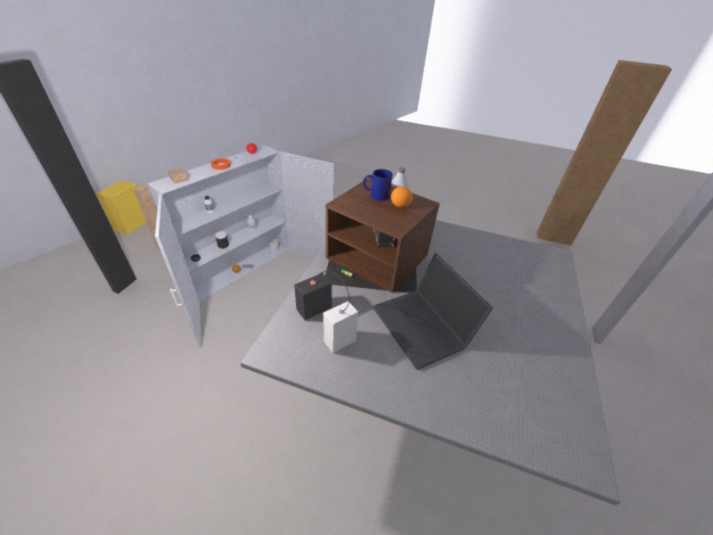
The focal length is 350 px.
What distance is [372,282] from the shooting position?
144.6cm

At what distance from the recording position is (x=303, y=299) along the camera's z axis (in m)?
1.204

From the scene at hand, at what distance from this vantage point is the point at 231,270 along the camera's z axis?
2739 mm

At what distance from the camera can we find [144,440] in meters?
1.767

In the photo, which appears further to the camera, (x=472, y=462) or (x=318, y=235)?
(x=318, y=235)

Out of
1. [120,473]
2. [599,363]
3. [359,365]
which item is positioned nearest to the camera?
[359,365]

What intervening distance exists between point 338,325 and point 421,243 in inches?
21.82

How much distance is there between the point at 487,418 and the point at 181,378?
5.681 feet

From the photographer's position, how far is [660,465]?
5.941 feet

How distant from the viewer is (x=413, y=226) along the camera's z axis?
1.291m

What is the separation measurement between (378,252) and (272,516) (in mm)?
1262

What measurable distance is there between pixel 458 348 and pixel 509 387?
193mm

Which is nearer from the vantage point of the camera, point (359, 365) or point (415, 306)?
point (359, 365)

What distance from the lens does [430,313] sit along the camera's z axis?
1320mm

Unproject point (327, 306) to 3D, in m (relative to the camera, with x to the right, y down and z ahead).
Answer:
(-0.108, 0.145, 1.309)

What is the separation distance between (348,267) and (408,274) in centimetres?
25.5

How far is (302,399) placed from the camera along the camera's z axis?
6.472 ft

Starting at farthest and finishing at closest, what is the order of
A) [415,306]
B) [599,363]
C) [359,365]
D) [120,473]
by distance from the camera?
[599,363]
[120,473]
[415,306]
[359,365]

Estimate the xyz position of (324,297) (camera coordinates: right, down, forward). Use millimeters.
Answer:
(-115, 108, 1269)

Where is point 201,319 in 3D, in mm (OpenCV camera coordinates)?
(-1043, 352, 2364)

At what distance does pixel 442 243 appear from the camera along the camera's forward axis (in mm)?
1685

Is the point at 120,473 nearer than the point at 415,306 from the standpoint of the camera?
No

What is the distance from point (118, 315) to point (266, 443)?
4.591 feet
